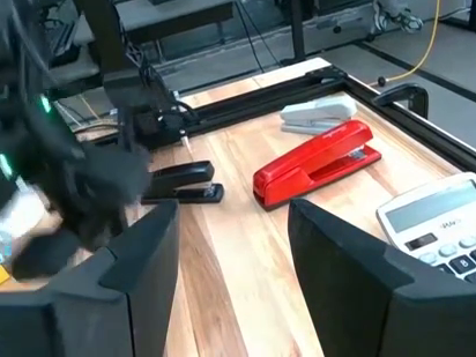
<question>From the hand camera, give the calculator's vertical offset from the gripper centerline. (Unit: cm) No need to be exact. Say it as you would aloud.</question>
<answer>Fourteen centimetres down</answer>
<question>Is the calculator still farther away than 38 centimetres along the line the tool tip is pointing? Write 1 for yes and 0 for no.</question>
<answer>0</answer>
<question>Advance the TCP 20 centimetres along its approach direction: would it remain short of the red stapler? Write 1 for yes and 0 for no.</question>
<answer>1</answer>
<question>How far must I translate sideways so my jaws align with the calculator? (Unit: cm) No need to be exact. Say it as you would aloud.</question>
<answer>Twenty-two centimetres to the right</answer>
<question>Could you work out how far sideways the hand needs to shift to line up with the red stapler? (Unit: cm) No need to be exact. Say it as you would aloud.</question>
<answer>Sixteen centimetres to the right</answer>
